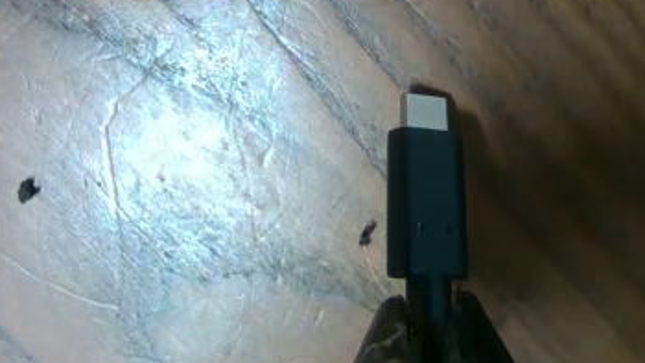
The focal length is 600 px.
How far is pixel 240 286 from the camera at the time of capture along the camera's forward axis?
116 mm

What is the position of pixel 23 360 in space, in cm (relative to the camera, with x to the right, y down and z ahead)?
(-5.9, 3.5, 13.3)

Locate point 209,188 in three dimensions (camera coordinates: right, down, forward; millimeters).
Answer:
(-20, 1, 111)

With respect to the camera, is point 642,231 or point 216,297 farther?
point 216,297

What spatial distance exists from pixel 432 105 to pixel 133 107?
0.170 ft

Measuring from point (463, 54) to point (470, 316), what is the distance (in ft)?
0.133

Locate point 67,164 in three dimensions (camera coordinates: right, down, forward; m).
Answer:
(-0.045, -0.003, 0.115)

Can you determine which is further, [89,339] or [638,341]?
[89,339]

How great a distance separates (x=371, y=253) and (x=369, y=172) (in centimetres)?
1.5

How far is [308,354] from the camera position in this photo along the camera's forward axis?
0.389 feet

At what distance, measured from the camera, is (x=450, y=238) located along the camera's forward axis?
9.1 centimetres

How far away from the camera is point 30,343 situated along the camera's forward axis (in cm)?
13.1

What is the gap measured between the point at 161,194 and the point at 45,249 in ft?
0.088

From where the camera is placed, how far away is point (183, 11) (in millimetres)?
101

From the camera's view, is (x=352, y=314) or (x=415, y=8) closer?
(x=415, y=8)

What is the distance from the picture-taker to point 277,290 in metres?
0.115

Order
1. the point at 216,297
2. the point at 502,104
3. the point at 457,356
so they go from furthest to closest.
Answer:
the point at 216,297, the point at 502,104, the point at 457,356

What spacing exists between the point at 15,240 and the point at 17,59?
0.035m

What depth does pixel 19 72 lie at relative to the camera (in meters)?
0.111

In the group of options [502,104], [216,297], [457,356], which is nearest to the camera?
[457,356]

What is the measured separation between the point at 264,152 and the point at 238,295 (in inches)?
1.14

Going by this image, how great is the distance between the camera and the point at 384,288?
110mm

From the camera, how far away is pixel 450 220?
0.300 ft
